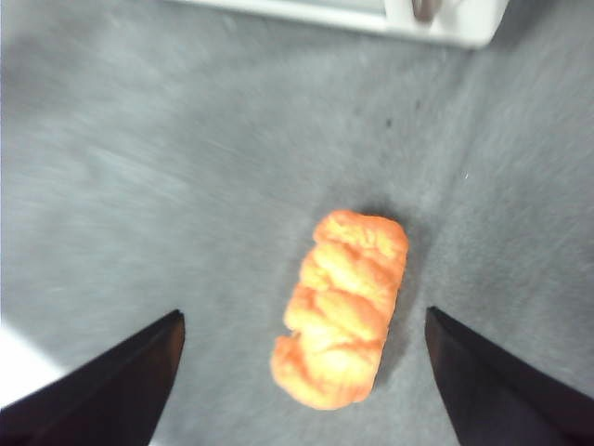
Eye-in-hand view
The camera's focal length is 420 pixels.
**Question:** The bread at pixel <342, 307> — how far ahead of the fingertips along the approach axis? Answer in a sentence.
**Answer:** The bread at pixel <342, 307> lies ahead of the gripper tips, along the gripper axis, by 84 millimeters.

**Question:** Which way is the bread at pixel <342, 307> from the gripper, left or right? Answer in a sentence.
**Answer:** The bread at pixel <342, 307> lies to the gripper's right.

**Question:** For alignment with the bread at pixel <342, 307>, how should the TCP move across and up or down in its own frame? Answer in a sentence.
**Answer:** To center the bread at pixel <342, 307> on the tool axis, the gripper moves 19 millimeters right and 49 millimeters down.

